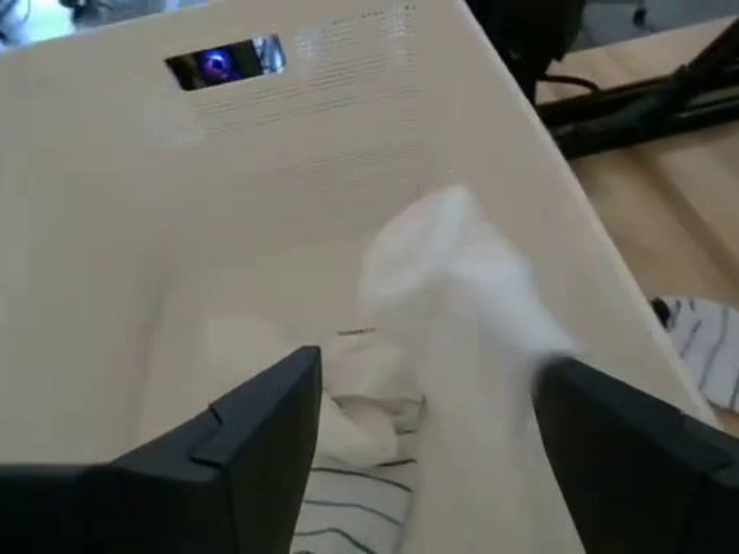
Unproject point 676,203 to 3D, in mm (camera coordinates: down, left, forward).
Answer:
(-62, -260, 412)

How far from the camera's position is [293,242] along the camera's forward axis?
0.42 metres

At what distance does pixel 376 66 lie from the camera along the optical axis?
334 millimetres

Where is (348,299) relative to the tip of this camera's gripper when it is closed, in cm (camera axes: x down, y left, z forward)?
(-0.3, 2.9, 27.2)

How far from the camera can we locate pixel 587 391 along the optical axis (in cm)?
7.9

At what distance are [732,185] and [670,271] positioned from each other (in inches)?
4.59

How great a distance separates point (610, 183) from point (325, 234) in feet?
0.84

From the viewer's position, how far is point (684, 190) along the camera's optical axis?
42.0 centimetres

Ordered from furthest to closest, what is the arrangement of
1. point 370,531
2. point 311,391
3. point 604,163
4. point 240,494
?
point 604,163 > point 370,531 > point 311,391 > point 240,494

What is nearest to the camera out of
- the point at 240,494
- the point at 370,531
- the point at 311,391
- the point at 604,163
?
the point at 240,494

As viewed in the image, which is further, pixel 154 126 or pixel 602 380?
pixel 154 126

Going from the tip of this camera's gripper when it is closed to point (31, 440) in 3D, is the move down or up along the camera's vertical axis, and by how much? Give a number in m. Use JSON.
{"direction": "down", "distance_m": 0.065}

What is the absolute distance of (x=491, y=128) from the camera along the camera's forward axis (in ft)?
0.76

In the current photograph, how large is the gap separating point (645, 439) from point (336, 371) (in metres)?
0.25

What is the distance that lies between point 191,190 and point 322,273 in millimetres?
119

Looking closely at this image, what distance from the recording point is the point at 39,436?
265 mm

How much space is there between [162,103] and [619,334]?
0.32 m

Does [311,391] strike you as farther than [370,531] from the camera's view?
No

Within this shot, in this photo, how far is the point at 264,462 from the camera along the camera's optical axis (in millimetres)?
69

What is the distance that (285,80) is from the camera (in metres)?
0.34

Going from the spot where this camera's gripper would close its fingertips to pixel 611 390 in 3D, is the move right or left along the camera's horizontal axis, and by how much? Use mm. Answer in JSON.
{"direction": "right", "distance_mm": 26}

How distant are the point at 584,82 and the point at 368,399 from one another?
398 mm

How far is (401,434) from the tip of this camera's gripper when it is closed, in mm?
202

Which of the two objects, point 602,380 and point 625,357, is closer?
point 602,380

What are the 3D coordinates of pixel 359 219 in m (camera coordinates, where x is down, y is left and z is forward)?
(-0.048, 0.008, 0.416)

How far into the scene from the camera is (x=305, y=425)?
9.0 centimetres

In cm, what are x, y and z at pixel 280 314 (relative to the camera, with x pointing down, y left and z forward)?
(2.9, 6.8, 38.6)
